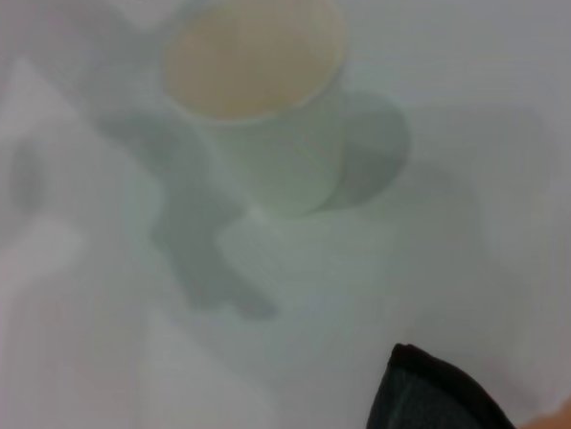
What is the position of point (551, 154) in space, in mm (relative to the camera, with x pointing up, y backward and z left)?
(29, -275, -126)

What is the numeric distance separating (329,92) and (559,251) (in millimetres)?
122

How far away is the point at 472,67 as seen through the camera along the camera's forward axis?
12.23 inches

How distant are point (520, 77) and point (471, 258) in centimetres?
10.7

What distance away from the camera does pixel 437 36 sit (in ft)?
1.071

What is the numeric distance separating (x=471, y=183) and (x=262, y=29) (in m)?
0.122

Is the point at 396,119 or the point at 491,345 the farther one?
the point at 396,119

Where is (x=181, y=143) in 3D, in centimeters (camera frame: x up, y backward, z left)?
(4.0, -32.9, 5.8)

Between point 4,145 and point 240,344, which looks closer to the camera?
point 240,344

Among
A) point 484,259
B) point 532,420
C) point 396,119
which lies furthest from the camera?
point 396,119

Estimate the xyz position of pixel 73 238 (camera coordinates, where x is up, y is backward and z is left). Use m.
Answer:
(-0.013, -0.312, 0.112)

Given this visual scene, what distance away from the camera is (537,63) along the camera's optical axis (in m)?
0.302

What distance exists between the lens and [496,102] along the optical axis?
29.6cm

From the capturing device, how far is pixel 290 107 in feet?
0.712

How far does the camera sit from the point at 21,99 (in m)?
0.376

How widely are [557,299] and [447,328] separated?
4.6cm

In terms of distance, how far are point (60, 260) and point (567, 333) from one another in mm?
243

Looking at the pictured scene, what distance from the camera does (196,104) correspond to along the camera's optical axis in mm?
242

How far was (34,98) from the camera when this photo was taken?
1.228 ft

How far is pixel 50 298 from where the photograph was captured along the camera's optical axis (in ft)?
0.970

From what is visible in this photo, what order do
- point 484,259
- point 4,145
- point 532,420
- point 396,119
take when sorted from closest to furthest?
point 532,420 → point 484,259 → point 396,119 → point 4,145

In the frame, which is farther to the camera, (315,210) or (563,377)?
(315,210)
